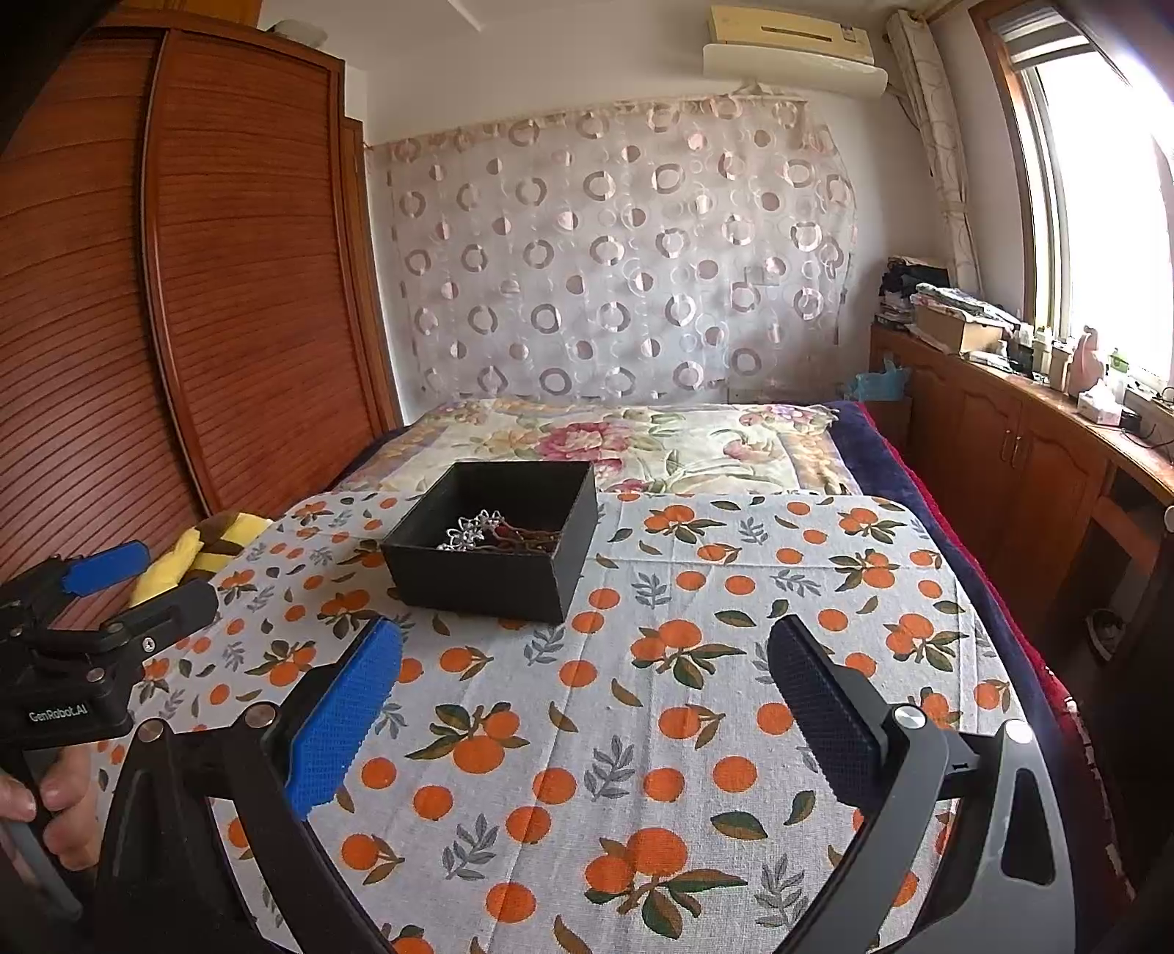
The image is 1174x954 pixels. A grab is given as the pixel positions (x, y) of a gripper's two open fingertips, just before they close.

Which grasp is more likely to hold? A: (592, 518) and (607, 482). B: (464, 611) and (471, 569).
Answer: B

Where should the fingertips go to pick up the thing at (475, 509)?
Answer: [[553, 539], [601, 561]]

